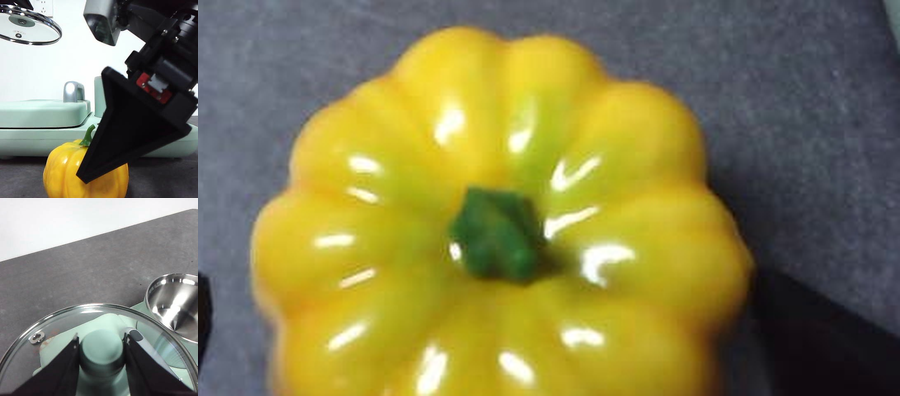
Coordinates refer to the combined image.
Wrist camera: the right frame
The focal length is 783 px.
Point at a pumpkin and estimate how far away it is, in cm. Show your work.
Pixel: (492, 274)
Opposite edges: (253, 269), (747, 283)
Span in the image = √((747 - 253)² + (283 - 269)²) = 494 px
True span ≈ 7.4 cm
Depth = focal length · true span / span in the image = 783 · 7.4 / 494 = 11.7 cm
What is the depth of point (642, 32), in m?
0.18
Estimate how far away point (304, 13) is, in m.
0.19
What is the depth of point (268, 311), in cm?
12.1
